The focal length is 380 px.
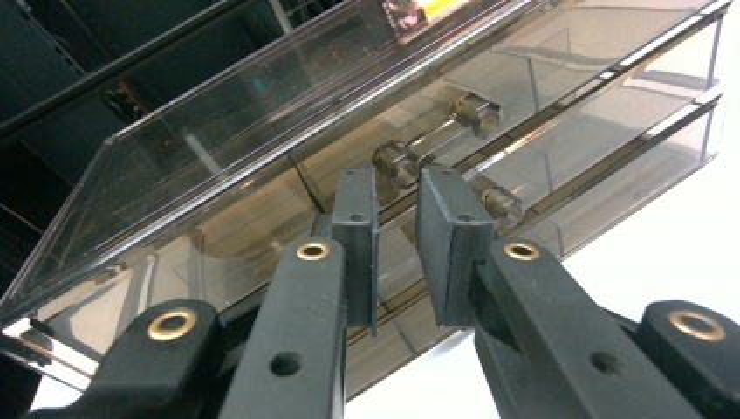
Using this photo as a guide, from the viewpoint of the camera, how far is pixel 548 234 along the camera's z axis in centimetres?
14.5

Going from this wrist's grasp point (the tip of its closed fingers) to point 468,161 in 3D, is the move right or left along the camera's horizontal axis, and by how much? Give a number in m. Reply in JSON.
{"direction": "right", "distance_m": 0.024}

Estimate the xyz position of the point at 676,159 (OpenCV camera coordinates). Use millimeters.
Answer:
(125, -20, 153)

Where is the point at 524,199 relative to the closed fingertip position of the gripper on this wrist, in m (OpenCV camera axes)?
(0.049, 0.001, 0.024)

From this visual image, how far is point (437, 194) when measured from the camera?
0.088 m

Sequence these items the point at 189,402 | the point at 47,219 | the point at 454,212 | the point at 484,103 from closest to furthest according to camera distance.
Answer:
the point at 189,402
the point at 454,212
the point at 484,103
the point at 47,219

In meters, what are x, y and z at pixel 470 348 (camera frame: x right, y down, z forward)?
(0.039, 0.054, 0.147)

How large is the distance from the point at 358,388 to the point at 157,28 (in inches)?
64.70

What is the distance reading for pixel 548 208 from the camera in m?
0.138

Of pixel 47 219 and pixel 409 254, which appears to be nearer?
pixel 409 254

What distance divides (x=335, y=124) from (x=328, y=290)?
5.0 cm

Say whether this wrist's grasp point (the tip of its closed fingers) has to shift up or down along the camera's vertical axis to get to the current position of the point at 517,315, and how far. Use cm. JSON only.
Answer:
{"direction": "down", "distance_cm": 2.2}

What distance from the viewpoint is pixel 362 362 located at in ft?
0.452

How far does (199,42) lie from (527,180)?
1643 mm

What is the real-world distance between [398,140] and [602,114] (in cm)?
7.8

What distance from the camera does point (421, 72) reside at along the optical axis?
100 mm

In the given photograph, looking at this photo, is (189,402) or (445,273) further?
(445,273)

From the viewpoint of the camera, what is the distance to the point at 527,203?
133mm

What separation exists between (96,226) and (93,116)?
122.4 centimetres

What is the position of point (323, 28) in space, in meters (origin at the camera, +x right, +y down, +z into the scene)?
(-0.024, -0.094, 0.197)

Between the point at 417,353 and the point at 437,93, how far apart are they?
0.327ft

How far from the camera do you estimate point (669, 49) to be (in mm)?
125

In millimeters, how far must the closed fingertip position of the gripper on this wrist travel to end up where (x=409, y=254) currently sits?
21

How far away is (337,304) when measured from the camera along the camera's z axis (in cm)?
6.1

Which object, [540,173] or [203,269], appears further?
[540,173]

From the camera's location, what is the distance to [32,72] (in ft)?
3.314

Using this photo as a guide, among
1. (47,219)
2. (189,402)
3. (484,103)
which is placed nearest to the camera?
(189,402)
